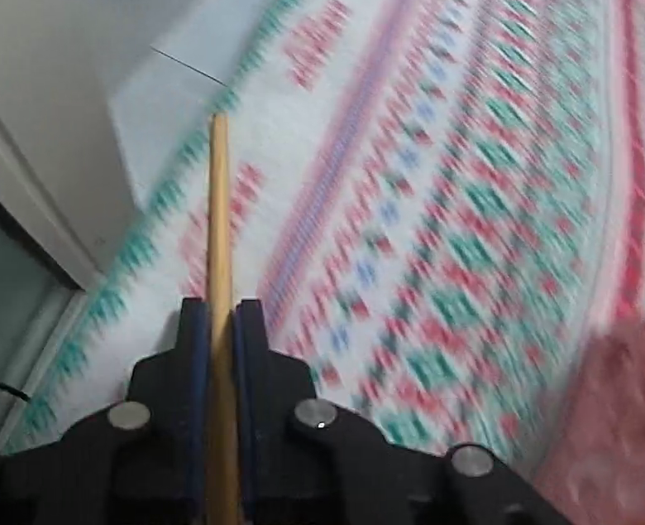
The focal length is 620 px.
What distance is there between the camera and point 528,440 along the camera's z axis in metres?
0.147

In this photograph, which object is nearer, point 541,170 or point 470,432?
point 470,432

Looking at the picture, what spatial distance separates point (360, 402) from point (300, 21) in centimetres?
12.4

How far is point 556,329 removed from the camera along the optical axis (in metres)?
0.159

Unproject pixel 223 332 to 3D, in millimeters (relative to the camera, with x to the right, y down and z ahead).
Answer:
(-20, 14, 110)

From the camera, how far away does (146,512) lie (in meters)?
0.065

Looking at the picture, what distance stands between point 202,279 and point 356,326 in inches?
1.68

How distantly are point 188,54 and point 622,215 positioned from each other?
52.5 cm

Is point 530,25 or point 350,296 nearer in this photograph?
point 350,296

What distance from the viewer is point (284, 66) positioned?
0.546 ft

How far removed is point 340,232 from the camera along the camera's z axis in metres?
0.152

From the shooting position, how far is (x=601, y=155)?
185 millimetres

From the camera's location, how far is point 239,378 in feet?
0.296

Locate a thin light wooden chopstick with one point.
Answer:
(220, 228)

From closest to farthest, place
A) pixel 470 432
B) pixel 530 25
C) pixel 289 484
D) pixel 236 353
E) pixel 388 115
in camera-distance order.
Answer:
pixel 289 484
pixel 236 353
pixel 470 432
pixel 388 115
pixel 530 25

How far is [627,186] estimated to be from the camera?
0.183 m

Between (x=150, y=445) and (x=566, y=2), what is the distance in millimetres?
243

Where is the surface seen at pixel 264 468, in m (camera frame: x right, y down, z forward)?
(-0.007, 0.029, 0.072)
